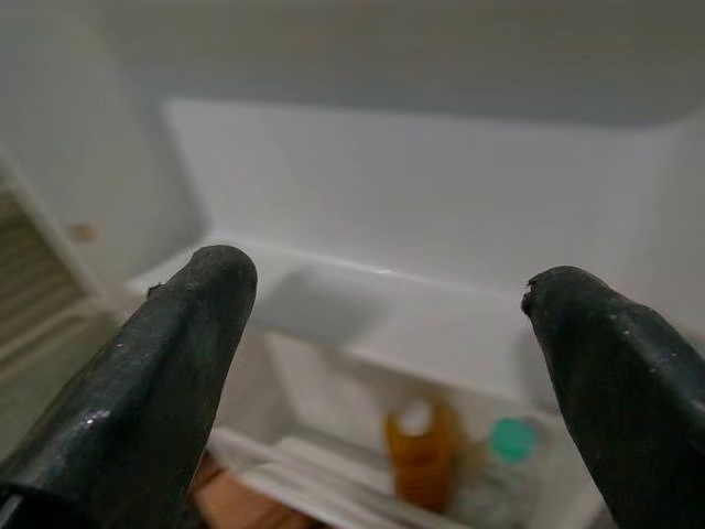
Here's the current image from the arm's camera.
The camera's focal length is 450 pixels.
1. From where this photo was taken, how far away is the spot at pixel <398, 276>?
24.6 centimetres or so.
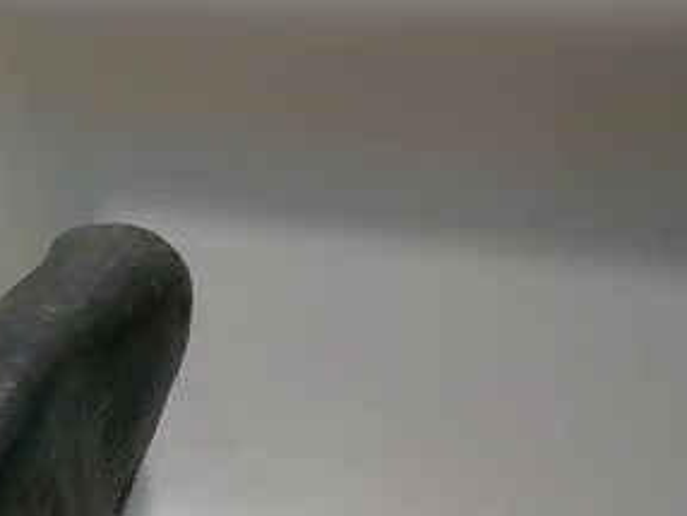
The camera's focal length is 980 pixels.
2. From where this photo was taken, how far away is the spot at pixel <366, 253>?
19.9 centimetres or so.
